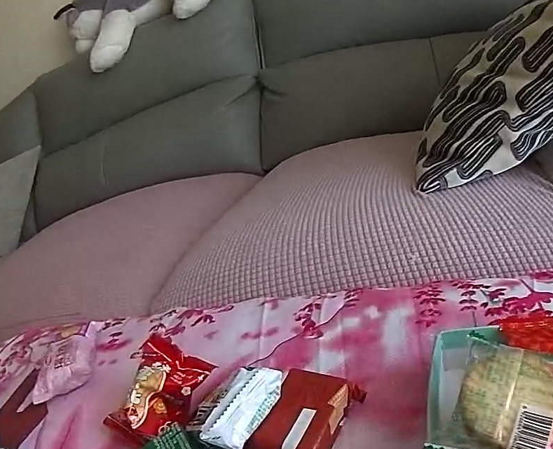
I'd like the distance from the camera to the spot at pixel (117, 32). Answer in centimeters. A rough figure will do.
106 centimeters
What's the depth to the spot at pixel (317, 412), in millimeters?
221 millimeters
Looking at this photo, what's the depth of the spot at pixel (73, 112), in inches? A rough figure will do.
46 inches
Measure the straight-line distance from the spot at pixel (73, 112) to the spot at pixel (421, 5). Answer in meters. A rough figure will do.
0.97 meters
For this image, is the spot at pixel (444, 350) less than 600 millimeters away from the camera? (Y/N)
Y
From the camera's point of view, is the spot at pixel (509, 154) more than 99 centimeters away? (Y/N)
N
